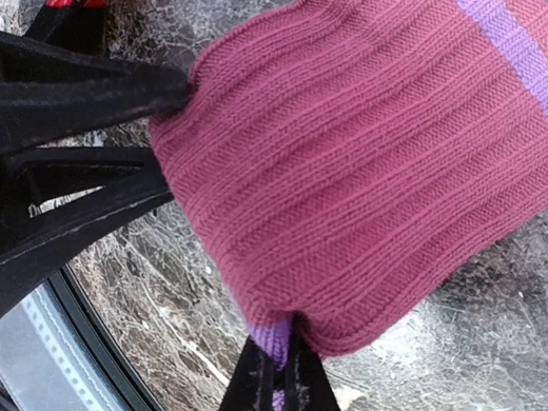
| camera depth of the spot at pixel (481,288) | 93 millimetres |
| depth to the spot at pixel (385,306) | 71 millimetres |
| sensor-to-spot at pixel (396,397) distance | 115 millimetres |
